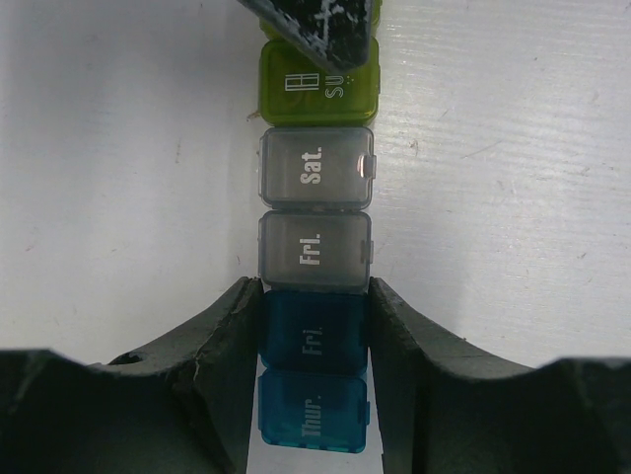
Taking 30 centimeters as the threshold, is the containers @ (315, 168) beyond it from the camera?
no
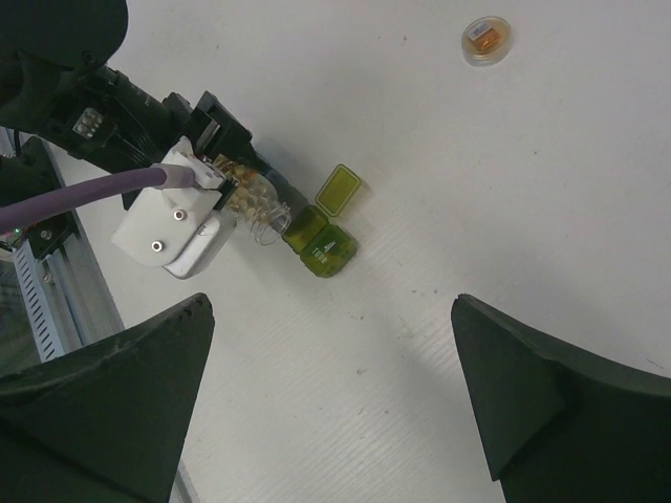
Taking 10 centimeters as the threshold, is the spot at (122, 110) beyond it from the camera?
yes
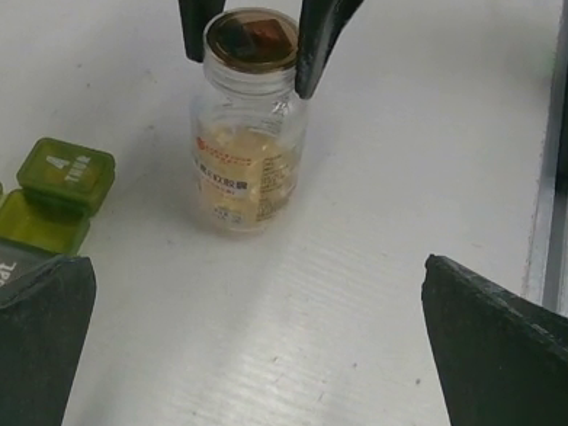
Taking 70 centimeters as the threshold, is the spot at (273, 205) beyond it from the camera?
no
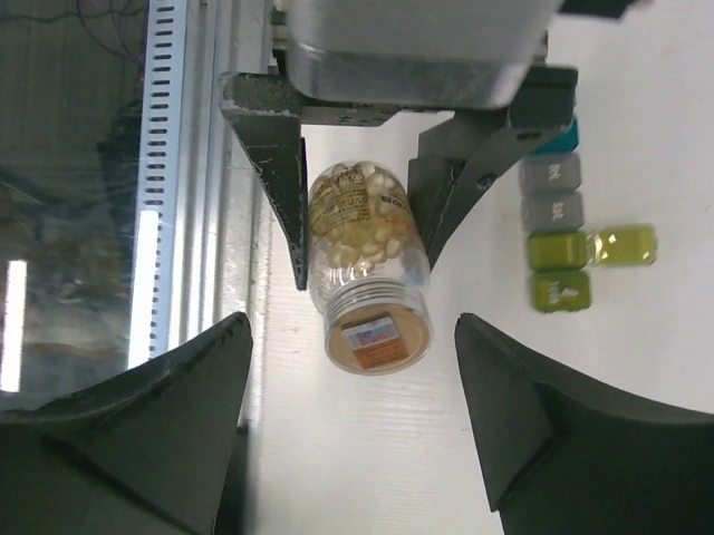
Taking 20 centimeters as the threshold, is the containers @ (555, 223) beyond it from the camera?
yes
